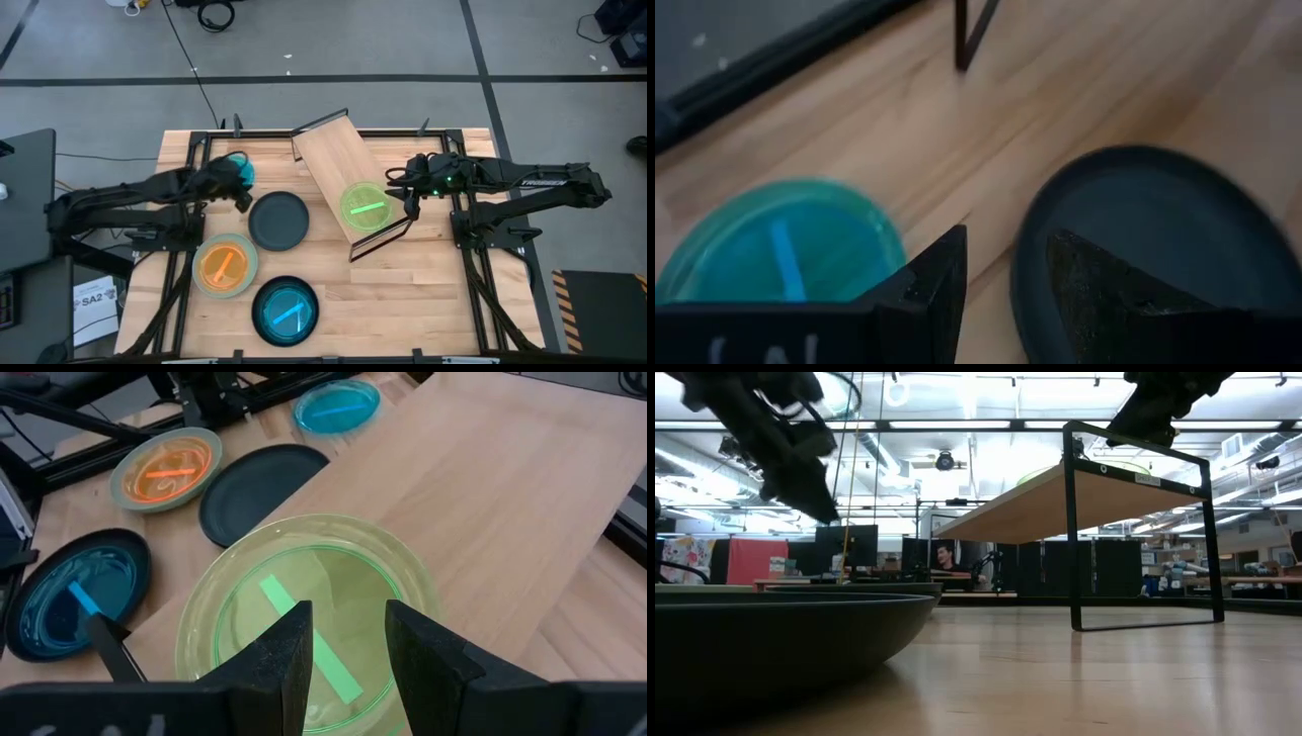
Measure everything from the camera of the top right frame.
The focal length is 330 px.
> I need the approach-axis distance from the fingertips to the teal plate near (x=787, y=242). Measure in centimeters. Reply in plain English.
Approx. 10.3 centimeters.
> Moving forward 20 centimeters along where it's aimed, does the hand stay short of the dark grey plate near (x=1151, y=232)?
No
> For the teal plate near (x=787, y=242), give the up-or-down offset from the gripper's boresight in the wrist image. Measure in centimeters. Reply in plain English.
It's 6.0 centimeters down.
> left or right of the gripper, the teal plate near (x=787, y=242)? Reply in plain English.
I'd say left.
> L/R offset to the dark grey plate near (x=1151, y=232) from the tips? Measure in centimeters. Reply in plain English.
From here, 11.4 centimeters right.
